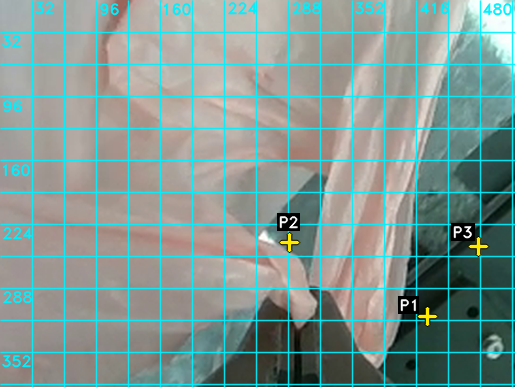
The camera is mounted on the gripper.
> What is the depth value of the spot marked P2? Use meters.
I'd say 0.362 meters.
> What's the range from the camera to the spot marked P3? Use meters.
About 0.359 meters.
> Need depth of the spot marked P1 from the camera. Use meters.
About 0.356 meters.
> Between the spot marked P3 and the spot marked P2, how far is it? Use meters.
0.093 meters
